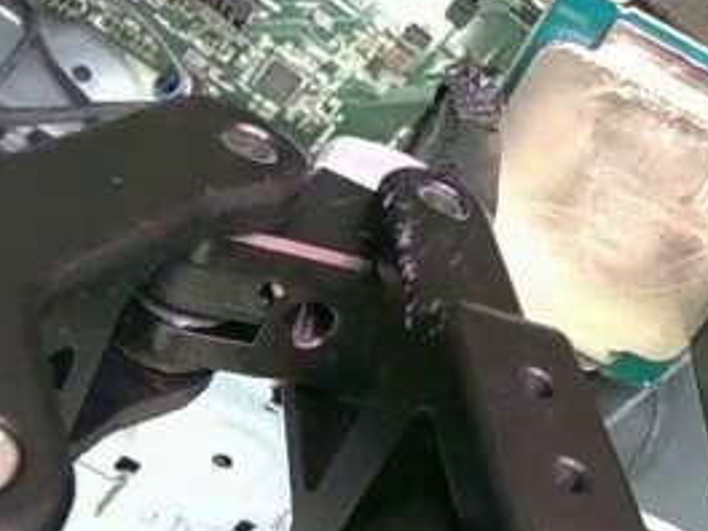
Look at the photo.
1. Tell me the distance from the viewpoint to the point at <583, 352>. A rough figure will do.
Roughly 16 centimeters from the viewpoint.
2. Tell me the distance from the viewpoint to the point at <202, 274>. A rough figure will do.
Roughly 10 centimeters from the viewpoint.
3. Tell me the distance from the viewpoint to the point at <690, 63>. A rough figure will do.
Roughly 13 centimeters from the viewpoint.
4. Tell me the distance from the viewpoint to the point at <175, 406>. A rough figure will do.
Roughly 10 centimeters from the viewpoint.
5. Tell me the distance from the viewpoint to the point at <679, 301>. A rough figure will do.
Roughly 15 centimeters from the viewpoint.
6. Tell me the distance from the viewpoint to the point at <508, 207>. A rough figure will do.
Roughly 14 centimeters from the viewpoint.
